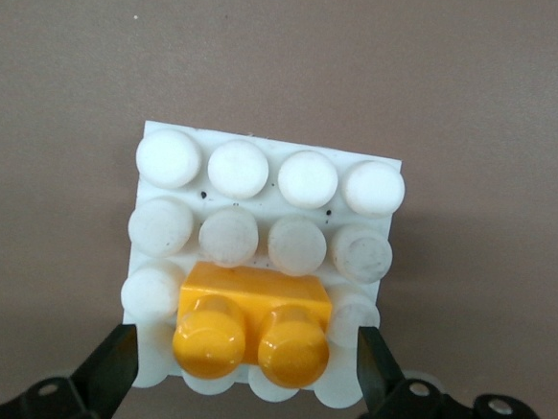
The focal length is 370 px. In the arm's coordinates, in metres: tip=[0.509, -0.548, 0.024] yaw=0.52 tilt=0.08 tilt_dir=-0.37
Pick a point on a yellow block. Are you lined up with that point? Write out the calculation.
Yellow block: at (251, 327)
Going straight down, the gripper lands at: (249, 333)
Gap right in the image ~ 0.001 m
Gap up in the image ~ 0.008 m
Image right, in the arm's axes = (cos(yaw), sin(yaw)) = (cos(0.52), sin(0.52)) = (0.868, 0.497)
Image up, in the arm's axes = (-sin(yaw), cos(yaw)) = (-0.497, 0.868)
Move = gap right * image right + gap up * image up = 0.001 * (0.868, 0.497) + 0.008 * (-0.497, 0.868) = (-0.003, 0.007) m
Goal = tip + move = (0.509, -0.548) + (-0.003, 0.007) = (0.506, -0.541) m
Length of the move = sqrt((-0.003)**2 + 0.007**2) = 0.008 m
Lined up (within 0.02 m)? 0.008 < 0.02, so yes
